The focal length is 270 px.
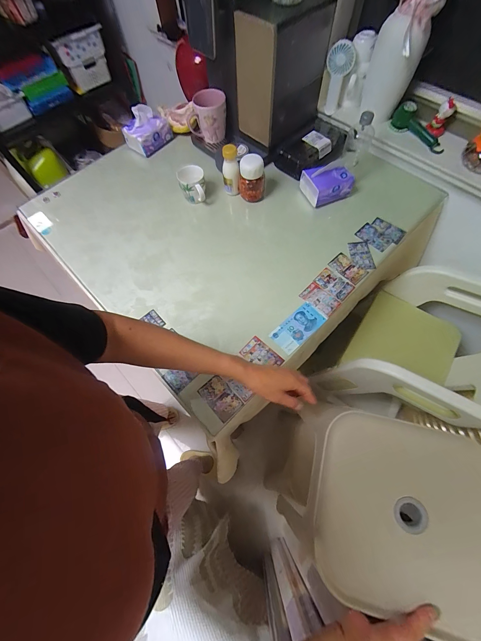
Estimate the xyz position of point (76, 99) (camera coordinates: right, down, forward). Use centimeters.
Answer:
(-92.9, -125.2, 150.8)

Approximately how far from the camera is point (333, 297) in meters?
0.689

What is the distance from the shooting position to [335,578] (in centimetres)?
39.8

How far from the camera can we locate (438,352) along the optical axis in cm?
94.1

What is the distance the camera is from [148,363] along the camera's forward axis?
0.428 m

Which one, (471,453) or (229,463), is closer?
(471,453)

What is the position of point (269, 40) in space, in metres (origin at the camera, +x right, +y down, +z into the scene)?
(0.072, -0.691, 0.658)

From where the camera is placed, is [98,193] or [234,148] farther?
[98,193]

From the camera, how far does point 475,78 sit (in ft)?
3.469

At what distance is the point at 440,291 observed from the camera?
0.883 meters

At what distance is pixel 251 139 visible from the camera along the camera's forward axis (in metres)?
0.855

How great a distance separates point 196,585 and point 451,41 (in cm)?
209.6

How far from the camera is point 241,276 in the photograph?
2.386 ft

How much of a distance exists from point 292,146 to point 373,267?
0.502 m

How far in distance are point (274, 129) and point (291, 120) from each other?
76 millimetres

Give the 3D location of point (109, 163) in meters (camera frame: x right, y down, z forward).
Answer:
(-0.468, -0.560, 0.951)

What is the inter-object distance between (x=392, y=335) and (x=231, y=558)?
40.36 inches

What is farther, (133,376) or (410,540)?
(133,376)

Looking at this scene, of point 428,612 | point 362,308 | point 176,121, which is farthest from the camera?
point 362,308

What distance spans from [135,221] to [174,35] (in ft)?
3.633

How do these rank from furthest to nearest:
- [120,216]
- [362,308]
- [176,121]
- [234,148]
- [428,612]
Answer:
[362,308] → [176,121] → [120,216] → [234,148] → [428,612]

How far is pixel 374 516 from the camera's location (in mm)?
427

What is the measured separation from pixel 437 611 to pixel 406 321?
82.3 centimetres
